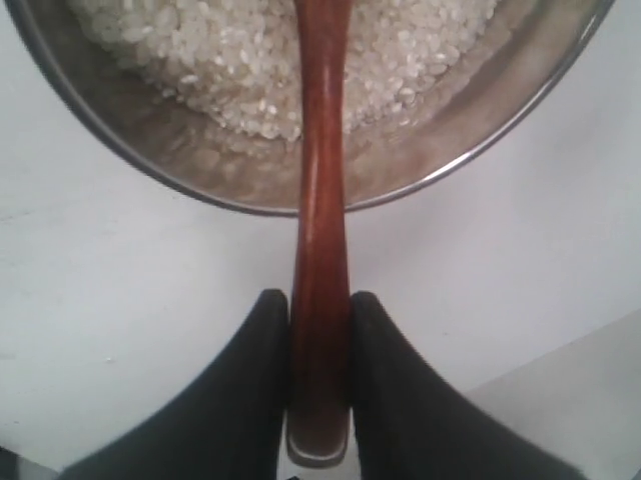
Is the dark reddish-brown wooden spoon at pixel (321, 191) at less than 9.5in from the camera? yes
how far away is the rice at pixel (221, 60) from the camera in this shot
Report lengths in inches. 5.1in
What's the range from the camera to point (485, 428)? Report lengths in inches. 2.8in
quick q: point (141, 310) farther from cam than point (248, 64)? yes
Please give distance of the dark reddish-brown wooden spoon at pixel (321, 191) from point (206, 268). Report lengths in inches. 5.9in
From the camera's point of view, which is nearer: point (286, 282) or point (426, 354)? point (286, 282)
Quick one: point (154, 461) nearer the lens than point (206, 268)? yes
